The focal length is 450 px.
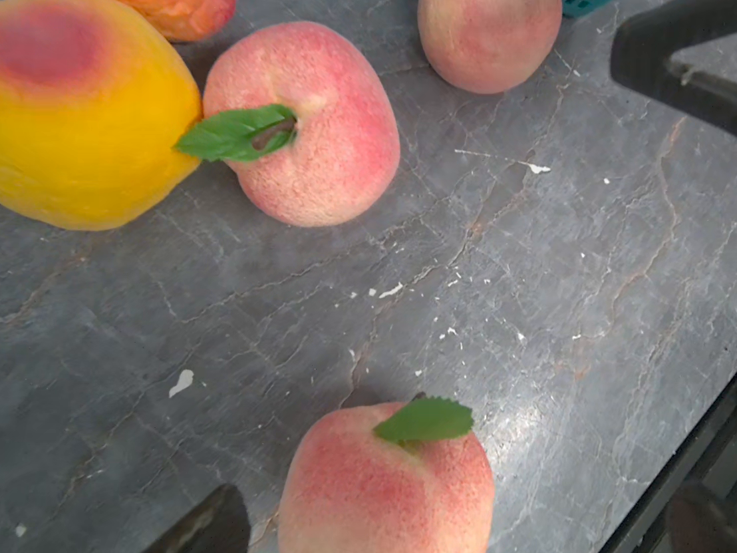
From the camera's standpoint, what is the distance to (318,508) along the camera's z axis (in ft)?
0.493

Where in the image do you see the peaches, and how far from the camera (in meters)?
(305, 122), 0.175 meters

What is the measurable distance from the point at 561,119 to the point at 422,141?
106mm

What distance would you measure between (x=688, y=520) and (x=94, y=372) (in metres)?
0.210

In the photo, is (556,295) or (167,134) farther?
(556,295)

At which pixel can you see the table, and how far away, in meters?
[445, 294], 0.242 meters

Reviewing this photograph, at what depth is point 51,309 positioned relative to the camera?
20.7cm

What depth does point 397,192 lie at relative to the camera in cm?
24.6

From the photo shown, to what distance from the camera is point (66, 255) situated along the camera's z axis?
0.211 meters

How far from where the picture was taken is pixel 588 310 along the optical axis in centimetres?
25.9

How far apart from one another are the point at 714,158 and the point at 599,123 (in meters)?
0.116

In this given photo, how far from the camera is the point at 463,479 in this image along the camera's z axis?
6.20 inches

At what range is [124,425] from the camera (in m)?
0.204

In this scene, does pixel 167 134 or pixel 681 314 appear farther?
pixel 681 314

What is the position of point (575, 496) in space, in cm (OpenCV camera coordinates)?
(11.6, 11.4, 23.6)

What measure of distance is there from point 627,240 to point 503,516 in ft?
0.590

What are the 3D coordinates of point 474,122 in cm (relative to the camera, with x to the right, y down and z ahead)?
(6.7, -9.0, 26.6)

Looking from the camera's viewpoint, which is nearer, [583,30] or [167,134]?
[167,134]

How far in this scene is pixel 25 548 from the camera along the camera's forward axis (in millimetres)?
192
